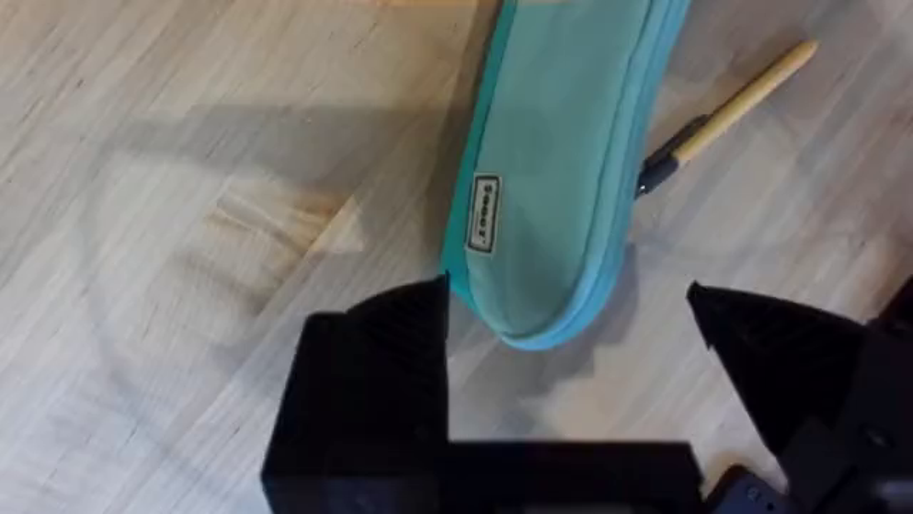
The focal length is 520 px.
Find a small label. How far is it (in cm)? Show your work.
Position in the image: (485, 230)
Endpoints: (479, 251), (487, 174)
Span in pixels = √((487 − 479)² + (251 − 174)²) = 77 px
Real span ≈ 3.3 cm
Distance from the camera = focal length × real span / span in pixels = 520 × 3.3 / 77 = 22.3 cm
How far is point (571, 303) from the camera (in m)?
0.189
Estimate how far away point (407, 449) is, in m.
0.097
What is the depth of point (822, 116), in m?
0.317
